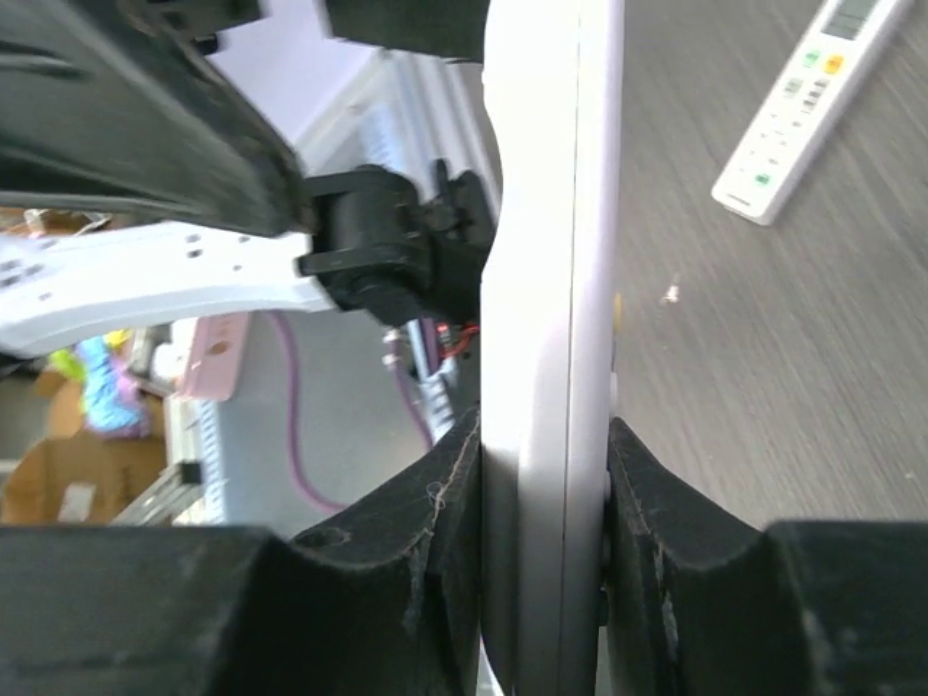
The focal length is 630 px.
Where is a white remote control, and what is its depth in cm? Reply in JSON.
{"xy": [851, 28], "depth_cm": 33.3}
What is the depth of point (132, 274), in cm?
36.5
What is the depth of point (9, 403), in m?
2.922
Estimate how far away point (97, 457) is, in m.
2.191
